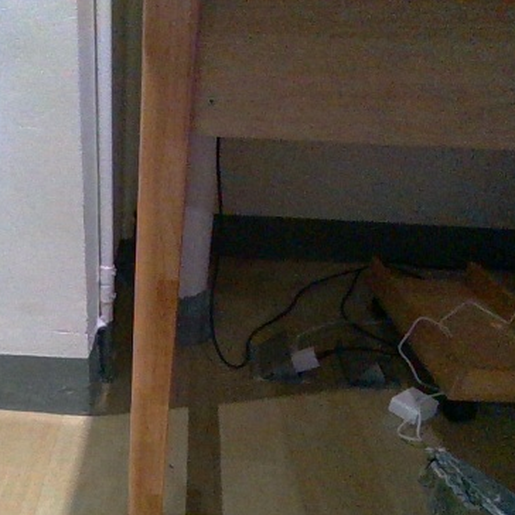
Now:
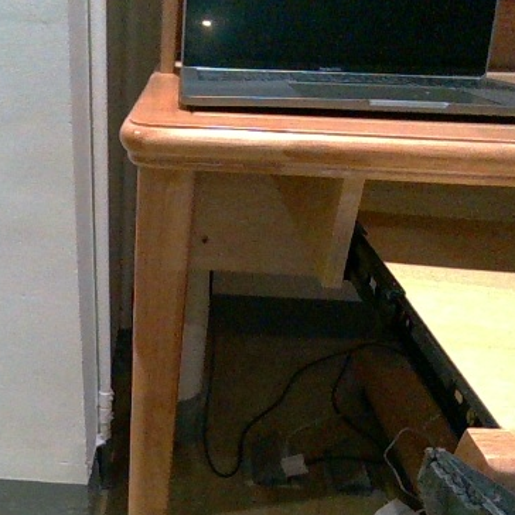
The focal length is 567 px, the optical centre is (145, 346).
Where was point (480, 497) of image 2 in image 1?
on the gripper
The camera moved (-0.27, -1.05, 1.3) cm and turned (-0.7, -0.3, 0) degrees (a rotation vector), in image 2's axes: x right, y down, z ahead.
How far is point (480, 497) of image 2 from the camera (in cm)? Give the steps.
Match in image 1: it moves with the camera, so can't triangulate
Depth ~ 8.5 cm
